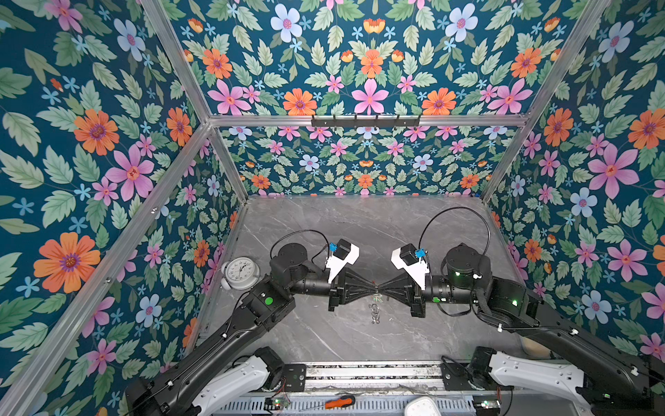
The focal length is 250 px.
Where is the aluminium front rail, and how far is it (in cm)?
(409, 376), 76.8 cm
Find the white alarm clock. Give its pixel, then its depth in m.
(239, 273), 0.928 m
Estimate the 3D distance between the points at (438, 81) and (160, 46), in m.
0.861
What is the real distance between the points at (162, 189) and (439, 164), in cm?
102.9
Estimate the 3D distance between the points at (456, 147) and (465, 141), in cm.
4.1
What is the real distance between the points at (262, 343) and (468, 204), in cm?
105.0
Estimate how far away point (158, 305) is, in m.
0.744
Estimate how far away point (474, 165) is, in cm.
113.6
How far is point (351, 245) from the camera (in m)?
0.528
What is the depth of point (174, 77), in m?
0.803
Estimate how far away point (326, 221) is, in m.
1.143
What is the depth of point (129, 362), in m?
0.647
